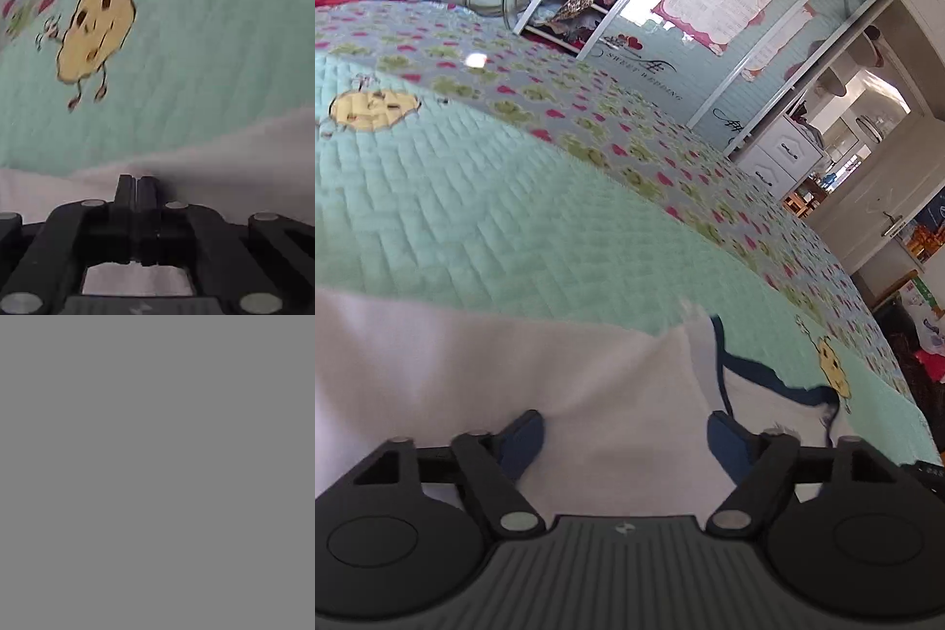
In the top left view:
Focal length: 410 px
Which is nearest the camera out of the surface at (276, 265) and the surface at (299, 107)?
surface at (276, 265)
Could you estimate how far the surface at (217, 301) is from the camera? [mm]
63
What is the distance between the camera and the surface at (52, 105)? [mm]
235
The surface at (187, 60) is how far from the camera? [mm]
168
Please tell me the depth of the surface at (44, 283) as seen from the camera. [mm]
66
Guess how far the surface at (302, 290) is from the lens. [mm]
67
